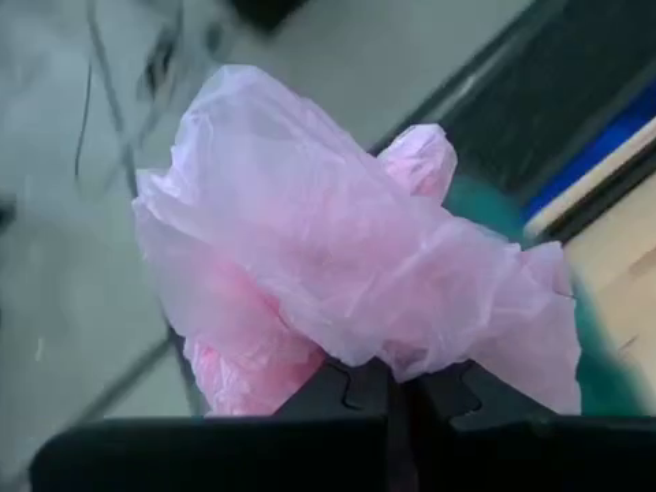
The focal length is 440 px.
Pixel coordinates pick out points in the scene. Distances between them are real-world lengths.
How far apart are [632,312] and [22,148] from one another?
4119 mm

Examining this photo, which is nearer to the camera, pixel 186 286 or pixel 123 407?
pixel 186 286

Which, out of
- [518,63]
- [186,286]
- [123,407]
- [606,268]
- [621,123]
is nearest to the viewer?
[186,286]

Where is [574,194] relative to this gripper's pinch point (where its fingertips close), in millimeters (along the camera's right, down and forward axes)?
(228, -71, 316)

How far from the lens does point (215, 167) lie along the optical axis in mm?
99

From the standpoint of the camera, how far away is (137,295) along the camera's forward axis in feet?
6.852

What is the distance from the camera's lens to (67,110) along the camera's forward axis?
325.3 centimetres

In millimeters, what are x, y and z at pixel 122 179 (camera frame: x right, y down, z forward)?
(-1151, -371, 2531)

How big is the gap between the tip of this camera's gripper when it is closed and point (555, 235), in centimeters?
37.3

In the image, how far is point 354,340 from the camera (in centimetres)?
8.2

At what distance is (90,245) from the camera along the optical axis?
97.56 inches

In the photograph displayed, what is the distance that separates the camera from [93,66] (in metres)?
3.329

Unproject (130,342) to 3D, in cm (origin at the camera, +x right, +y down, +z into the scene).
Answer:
(-87.5, 42.8, 199.4)

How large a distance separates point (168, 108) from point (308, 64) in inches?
37.15

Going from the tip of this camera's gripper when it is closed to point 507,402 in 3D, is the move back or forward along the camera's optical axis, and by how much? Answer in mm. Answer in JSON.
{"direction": "back", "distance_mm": 49}

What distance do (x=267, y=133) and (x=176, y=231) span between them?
0.029m

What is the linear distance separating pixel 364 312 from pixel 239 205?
35 mm

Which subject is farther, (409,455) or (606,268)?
(606,268)

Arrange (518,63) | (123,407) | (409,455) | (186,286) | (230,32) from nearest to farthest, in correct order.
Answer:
(409,455)
(186,286)
(518,63)
(123,407)
(230,32)

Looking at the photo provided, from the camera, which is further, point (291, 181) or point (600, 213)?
point (600, 213)

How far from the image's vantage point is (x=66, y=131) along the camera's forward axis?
3.162 m

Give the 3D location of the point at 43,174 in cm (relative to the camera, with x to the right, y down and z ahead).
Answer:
(-197.0, -49.6, 313.8)

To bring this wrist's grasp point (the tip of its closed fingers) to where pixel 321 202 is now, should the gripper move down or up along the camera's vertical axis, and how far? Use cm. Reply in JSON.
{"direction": "up", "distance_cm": 2.9}

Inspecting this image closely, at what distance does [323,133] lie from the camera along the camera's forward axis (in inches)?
3.95

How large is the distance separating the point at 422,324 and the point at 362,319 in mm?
12

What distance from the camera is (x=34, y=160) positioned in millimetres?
3291

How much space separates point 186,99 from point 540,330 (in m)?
2.590
